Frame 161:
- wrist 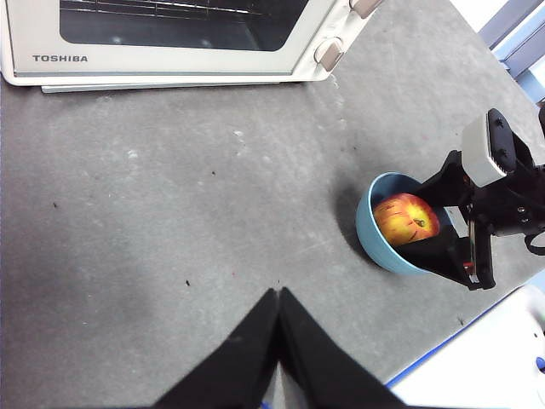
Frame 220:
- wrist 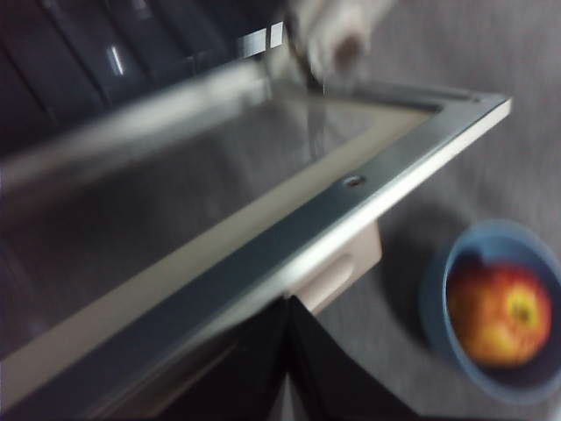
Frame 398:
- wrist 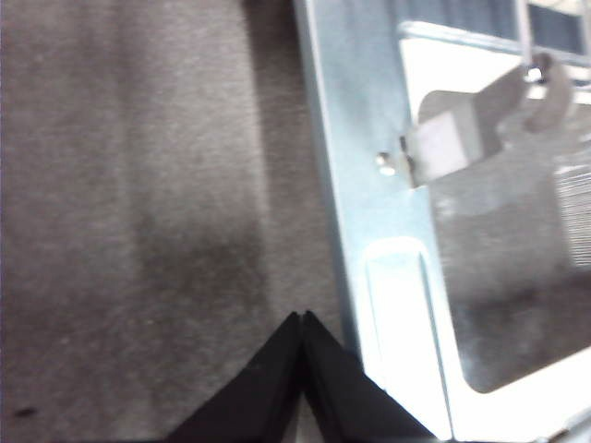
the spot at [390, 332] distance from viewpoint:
10.7 cm
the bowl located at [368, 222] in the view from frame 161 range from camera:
40.6 cm
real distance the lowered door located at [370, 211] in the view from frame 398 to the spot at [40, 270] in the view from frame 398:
8.9 cm
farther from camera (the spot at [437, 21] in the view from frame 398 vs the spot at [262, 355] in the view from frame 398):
The spot at [437, 21] in the view from frame 398
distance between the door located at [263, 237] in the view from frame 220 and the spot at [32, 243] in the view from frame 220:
18.6 cm
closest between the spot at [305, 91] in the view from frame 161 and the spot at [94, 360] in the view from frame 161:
The spot at [94, 360] in the view from frame 161
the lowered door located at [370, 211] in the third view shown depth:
11.1 cm
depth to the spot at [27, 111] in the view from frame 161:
35.2 cm
